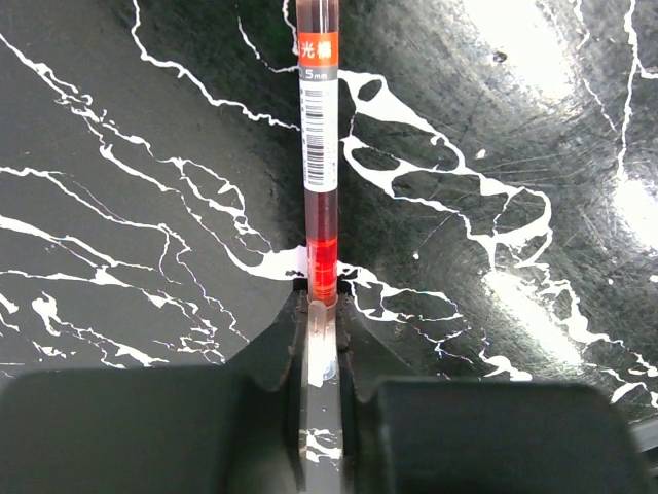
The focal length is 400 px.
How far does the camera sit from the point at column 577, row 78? Around 10.5 cm.
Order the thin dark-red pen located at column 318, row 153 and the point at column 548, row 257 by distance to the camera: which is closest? The thin dark-red pen located at column 318, row 153.
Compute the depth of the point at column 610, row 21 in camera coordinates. Around 9.7 cm.
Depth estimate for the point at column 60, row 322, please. Around 16.3 cm.
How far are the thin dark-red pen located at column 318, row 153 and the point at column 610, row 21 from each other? Around 7.8 cm.
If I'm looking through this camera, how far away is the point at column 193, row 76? Around 10.8 cm.
